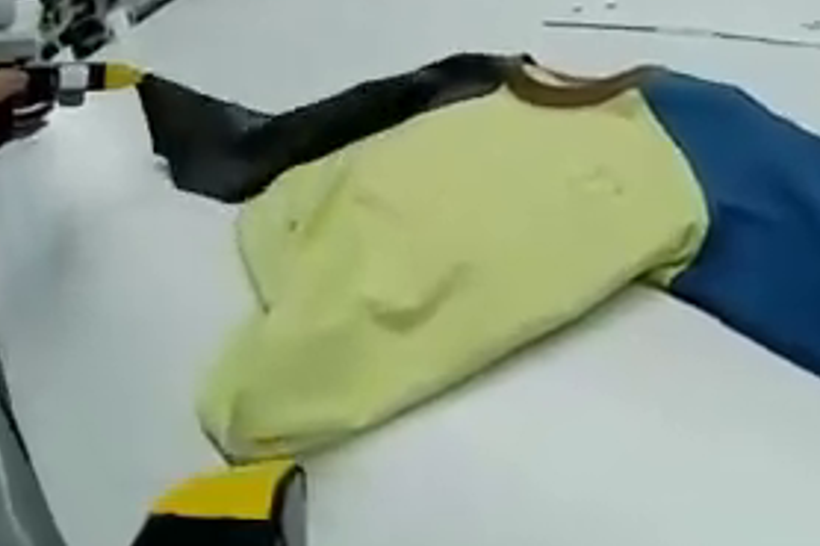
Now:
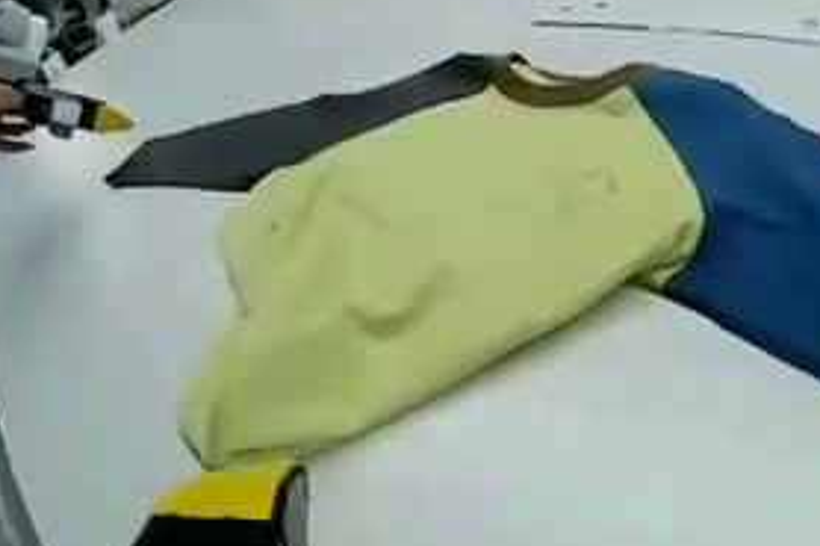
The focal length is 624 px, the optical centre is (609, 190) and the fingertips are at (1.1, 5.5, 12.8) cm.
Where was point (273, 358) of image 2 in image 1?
[291, 351]
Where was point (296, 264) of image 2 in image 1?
[314, 260]
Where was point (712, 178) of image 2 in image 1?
[717, 179]
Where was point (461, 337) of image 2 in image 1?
[473, 333]
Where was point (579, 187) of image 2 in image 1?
[588, 187]
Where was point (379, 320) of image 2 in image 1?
[395, 314]
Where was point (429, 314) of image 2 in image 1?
[443, 309]
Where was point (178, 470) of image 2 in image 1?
[193, 460]
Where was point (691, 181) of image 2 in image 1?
[697, 182]
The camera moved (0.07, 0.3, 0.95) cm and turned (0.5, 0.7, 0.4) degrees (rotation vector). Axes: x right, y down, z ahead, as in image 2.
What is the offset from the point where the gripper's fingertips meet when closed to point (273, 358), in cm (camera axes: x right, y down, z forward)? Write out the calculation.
Match in image 1: (291, 351)
Lens distortion: too large to triangulate
Depth ≈ 22.3 cm
Right of the camera ≈ -13.8 cm
Down from the camera ≈ 6.9 cm
From the fingertips = (right, down, depth) − fingertips = (-13.8, 6.9, 22.3) − (1.1, 5.5, 12.8) = (-14.9, 1.4, 9.5) cm
Between the fingers? no
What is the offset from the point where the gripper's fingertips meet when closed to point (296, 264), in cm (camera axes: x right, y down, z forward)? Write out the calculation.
Match in image 1: (314, 260)
Lens distortion: too large to triangulate
Depth ≈ 30.7 cm
Right of the camera ≈ -17.0 cm
Down from the camera ≈ 4.0 cm
From the fingertips = (right, down, depth) − fingertips = (-17.0, 4.0, 30.7) − (1.1, 5.5, 12.8) = (-18.1, -1.5, 17.9) cm
Between the fingers? no
